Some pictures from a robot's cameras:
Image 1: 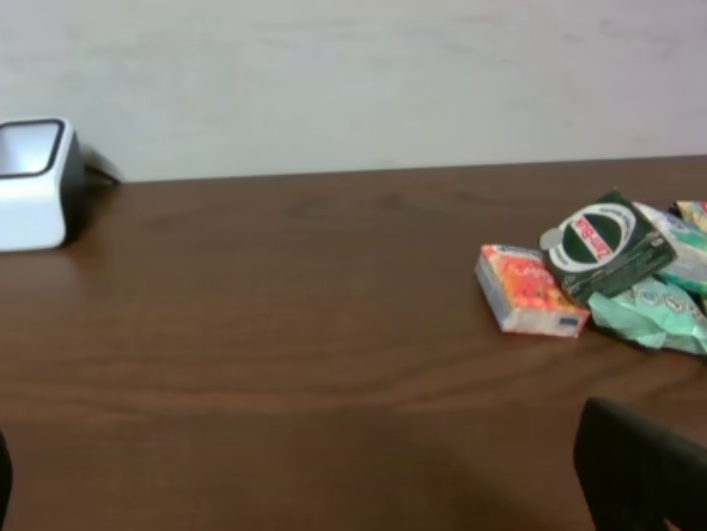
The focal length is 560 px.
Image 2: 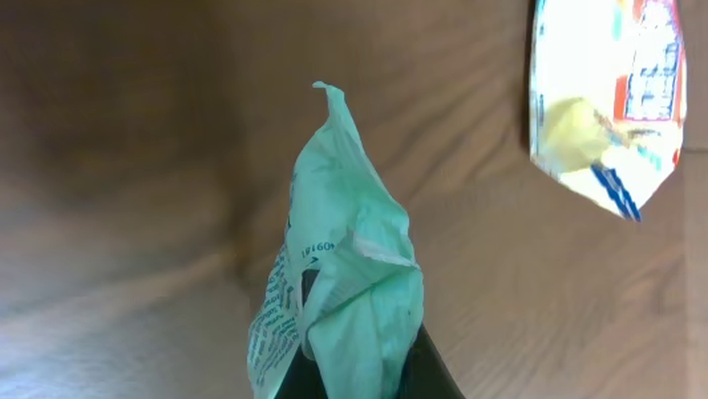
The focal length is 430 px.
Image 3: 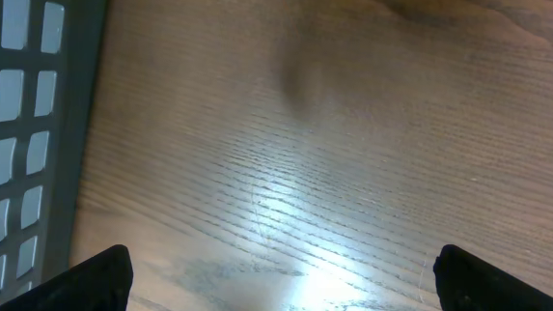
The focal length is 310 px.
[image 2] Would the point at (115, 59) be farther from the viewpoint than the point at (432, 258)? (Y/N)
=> N.
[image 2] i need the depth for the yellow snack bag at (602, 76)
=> Approx. 0.285 m.
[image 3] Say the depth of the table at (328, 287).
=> Approx. 0.226 m.
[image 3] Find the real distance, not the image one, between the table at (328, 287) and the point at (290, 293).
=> Approx. 0.028 m.
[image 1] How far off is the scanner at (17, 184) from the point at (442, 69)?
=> Approx. 0.406 m.
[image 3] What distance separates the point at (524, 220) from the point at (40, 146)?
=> Approx. 0.303 m.
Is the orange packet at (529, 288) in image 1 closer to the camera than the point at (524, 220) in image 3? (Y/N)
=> N.
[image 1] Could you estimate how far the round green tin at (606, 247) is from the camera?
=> Approx. 0.370 m.
